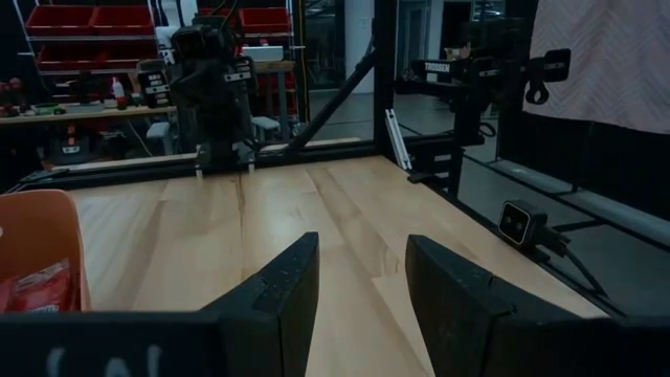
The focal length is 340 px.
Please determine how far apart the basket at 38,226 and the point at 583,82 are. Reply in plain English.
The real-world distance between the basket at 38,226 and the point at 583,82 is approximately 274.2 cm.

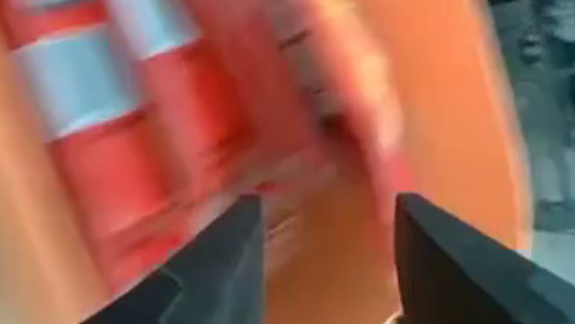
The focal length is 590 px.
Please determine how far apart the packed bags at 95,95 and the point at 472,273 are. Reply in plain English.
The real-world distance between the packed bags at 95,95 and the point at 472,273 is approximately 12.7 cm.

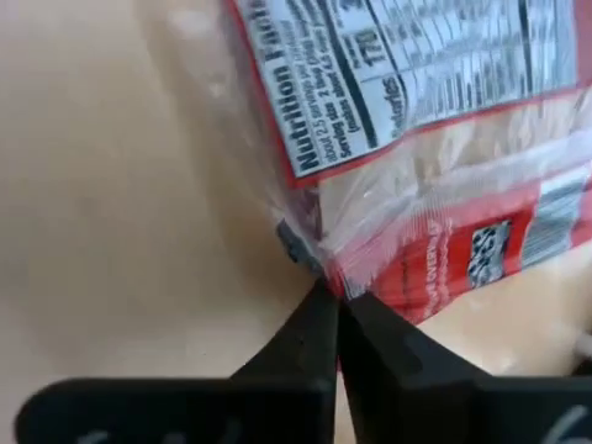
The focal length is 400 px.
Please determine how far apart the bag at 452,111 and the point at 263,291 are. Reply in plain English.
The real-world distance between the bag at 452,111 and the point at 263,291 is approximately 7.0 cm.

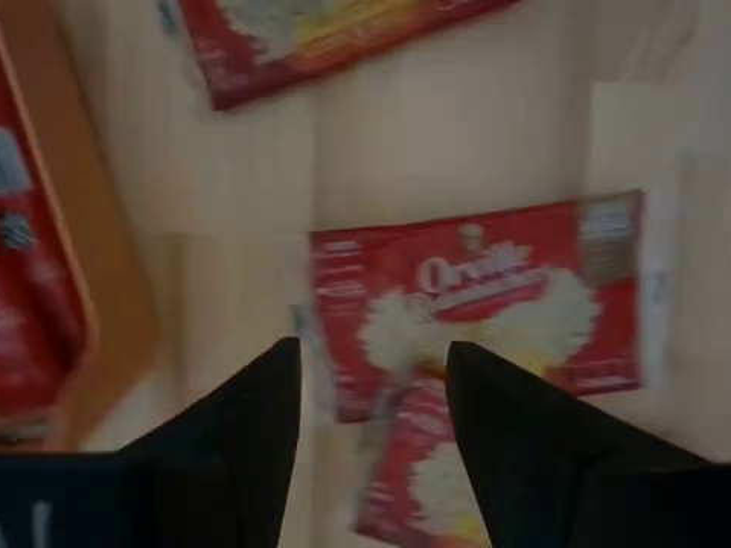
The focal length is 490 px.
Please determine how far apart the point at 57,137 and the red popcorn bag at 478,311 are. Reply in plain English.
The real-world distance between the point at 57,137 and the red popcorn bag at 478,311 is approximately 22.7 cm.

